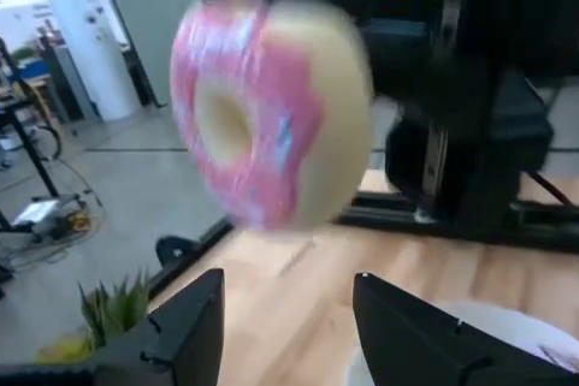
Should the pale iced donut near (272,72) go down or up in the frame in order to reach the white plate near (513,326)?
A) up
B) down
Answer: B) down
Vertically in the frame, which direction is the pink donut near (222,48) from the white plate near (513,326): down or up?
A) down
B) up
Answer: B) up
Which horizontal direction does the pink donut near (222,48) take toward the white plate near (513,326) in this image, right or left?
A) right
B) left
Answer: A) right
left or right: which way does the pale iced donut near (272,72) go to reach the white plate near (513,326)?
A) right
B) left
Answer: A) right
Which way, closer to the camera or farther from it, must the white plate near (513,326) be carried to arrive at the pink donut near (222,48)?
A) farther
B) closer
Answer: B) closer
Thinking about the white plate near (513,326), would the pale iced donut near (272,72) need to go farther away from the camera or closer to the camera to end up in the same spot?
A) farther
B) closer
Answer: A) farther
